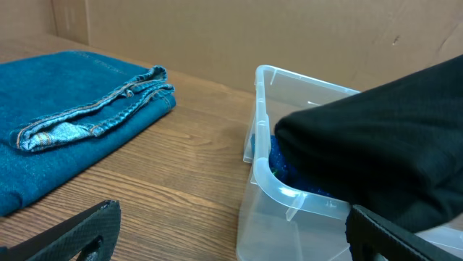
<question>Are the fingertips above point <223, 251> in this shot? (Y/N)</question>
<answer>Y</answer>
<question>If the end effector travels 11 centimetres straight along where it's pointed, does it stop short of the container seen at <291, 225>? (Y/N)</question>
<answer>N</answer>
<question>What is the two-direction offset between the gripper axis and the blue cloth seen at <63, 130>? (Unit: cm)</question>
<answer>left by 19.4 / down by 4.4</answer>
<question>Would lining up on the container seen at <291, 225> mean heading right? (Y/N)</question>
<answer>Y</answer>
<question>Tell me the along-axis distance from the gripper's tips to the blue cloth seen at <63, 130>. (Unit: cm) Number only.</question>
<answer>16.9</answer>
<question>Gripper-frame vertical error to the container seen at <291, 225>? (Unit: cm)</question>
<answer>down by 6.7</answer>
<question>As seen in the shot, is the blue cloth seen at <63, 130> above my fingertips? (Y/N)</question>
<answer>Y</answer>
